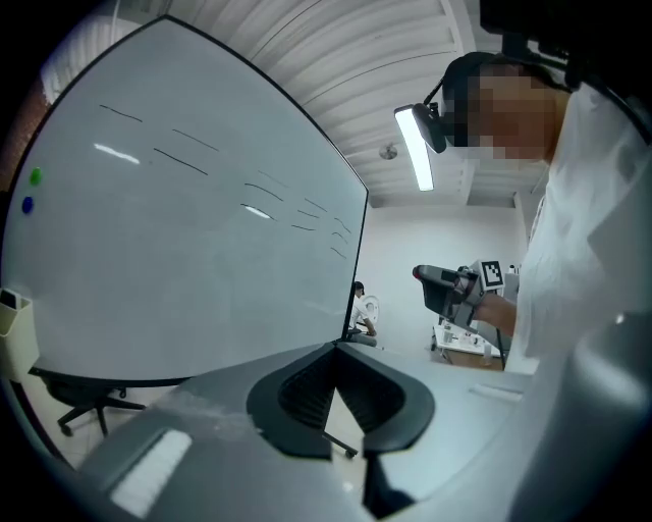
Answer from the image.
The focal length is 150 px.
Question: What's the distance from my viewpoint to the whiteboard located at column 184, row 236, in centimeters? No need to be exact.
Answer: 25 cm

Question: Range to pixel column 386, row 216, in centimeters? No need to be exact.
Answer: 269 cm

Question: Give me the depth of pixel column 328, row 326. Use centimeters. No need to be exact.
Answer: 67 cm

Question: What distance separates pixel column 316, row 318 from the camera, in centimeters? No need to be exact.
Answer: 60 cm

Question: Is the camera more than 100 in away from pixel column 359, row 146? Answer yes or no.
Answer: no

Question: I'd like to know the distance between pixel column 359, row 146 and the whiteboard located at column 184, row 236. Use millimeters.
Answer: 2257 mm

